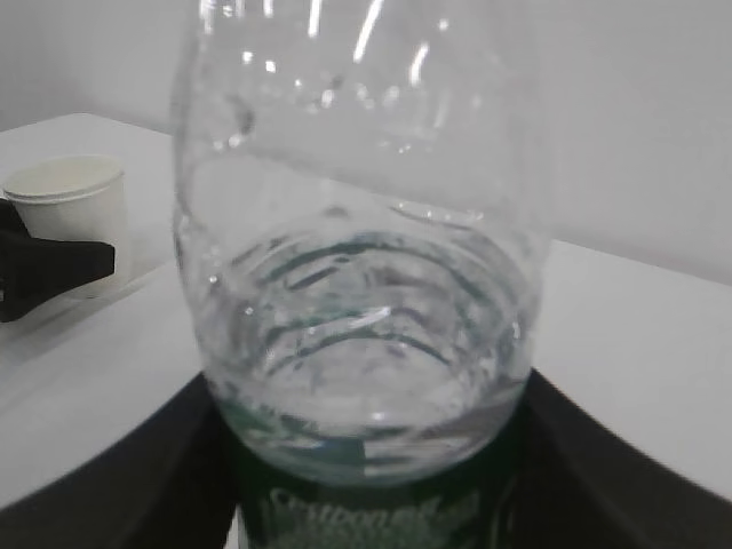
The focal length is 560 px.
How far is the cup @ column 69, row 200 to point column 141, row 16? 37.5 cm
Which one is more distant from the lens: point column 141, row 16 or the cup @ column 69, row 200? point column 141, row 16
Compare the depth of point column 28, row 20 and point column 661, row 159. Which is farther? point column 28, row 20
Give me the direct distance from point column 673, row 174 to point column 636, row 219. 4.5 cm
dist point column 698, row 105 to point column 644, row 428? 21.3 cm
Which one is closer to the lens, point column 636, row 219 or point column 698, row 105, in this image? point column 698, row 105
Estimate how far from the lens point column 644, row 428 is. 30.4 cm
